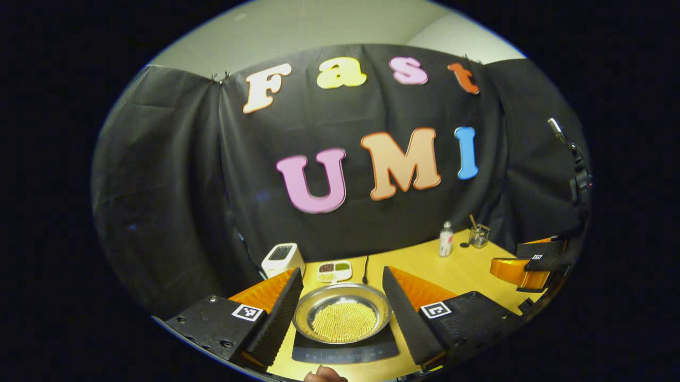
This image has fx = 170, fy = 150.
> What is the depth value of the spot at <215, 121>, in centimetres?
67.9 cm
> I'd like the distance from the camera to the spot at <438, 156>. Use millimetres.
641 mm
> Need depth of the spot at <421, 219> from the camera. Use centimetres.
73.2 cm
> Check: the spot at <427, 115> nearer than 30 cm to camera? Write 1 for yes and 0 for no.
0
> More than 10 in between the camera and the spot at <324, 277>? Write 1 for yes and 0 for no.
1
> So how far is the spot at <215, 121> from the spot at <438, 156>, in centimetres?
116.8 cm
